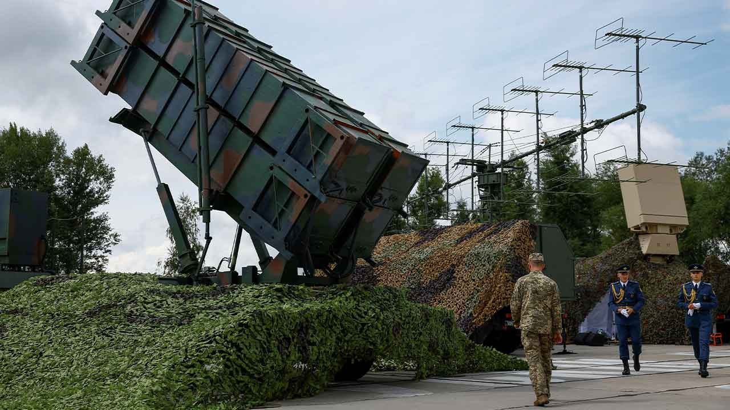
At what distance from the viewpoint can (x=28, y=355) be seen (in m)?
9.80

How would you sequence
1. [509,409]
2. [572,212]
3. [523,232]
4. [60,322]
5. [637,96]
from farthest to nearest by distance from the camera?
[572,212] → [637,96] → [523,232] → [60,322] → [509,409]

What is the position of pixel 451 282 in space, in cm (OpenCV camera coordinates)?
(211, 189, 1823)

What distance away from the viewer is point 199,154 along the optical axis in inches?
428

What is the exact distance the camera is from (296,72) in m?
12.2

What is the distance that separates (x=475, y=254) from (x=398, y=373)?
5.85m

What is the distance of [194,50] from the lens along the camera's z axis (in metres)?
11.1

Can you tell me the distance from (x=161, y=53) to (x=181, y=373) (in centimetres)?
562

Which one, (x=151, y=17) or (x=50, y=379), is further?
(x=151, y=17)

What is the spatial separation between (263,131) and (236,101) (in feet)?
2.21

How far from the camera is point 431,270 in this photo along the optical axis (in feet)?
62.6

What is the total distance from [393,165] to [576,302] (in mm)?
14270

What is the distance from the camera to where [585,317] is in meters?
23.9

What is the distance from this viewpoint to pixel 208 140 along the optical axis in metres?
11.0

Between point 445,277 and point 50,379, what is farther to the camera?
point 445,277

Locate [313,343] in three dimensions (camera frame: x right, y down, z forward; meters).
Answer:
(-0.62, 1.67, 8.99)

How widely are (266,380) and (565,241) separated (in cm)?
1150

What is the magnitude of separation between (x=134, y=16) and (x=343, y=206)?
4.62m

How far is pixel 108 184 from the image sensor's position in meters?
49.8

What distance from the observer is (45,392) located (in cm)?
857

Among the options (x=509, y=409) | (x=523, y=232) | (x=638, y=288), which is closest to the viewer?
(x=509, y=409)

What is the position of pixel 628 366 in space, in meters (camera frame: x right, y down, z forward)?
(4.43, 2.72, 12.52)

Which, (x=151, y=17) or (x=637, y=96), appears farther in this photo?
(x=637, y=96)
